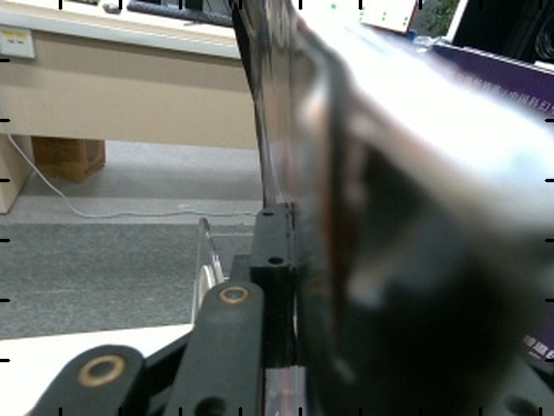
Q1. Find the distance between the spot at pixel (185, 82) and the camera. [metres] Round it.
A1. 1.3 metres

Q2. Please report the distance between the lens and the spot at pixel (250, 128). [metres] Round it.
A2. 1.5 metres

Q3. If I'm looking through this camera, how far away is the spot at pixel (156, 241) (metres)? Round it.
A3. 1.4 metres

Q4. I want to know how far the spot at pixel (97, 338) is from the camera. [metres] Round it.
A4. 0.3 metres

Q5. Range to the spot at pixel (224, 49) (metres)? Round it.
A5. 1.3 metres

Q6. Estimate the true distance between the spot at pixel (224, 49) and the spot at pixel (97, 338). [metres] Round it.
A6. 1.1 metres

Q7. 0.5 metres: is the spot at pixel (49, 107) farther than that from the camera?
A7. Yes

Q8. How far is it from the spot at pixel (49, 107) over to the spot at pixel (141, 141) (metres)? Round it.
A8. 0.3 metres

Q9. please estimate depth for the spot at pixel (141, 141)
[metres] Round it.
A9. 1.4 metres

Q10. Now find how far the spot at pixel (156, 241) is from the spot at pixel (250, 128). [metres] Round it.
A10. 0.6 metres

